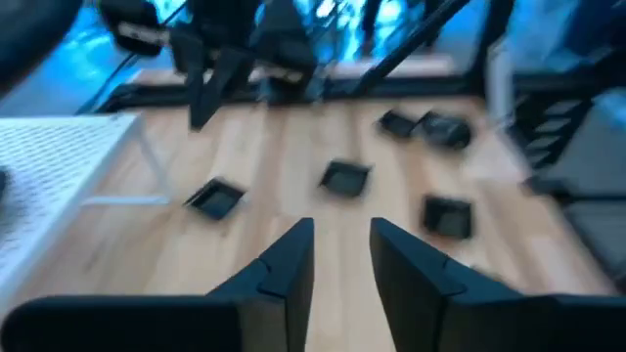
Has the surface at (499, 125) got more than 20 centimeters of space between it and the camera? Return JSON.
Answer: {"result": true}
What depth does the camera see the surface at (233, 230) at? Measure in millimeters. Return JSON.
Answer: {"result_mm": 408}
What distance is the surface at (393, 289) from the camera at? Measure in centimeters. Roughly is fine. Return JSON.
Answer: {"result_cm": 8}
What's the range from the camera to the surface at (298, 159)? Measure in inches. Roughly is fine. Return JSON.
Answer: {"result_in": 20}
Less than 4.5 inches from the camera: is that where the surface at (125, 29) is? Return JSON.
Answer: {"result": false}
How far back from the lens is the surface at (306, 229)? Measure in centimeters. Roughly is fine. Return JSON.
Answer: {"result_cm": 10}
